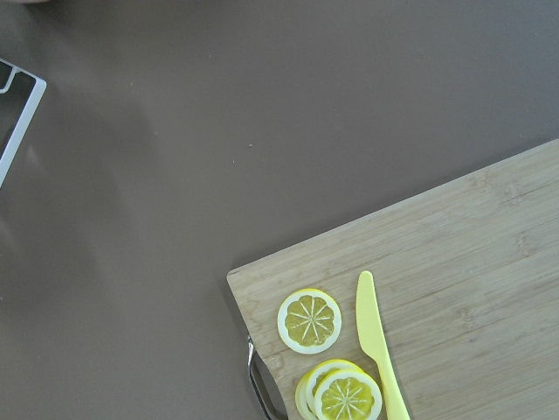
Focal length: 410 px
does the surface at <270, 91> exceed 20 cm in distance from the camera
yes

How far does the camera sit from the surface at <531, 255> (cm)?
36.0

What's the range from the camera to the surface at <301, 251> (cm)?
36.7

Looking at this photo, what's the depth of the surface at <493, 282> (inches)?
14.2

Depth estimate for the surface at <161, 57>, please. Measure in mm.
386

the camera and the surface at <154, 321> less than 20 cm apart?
no

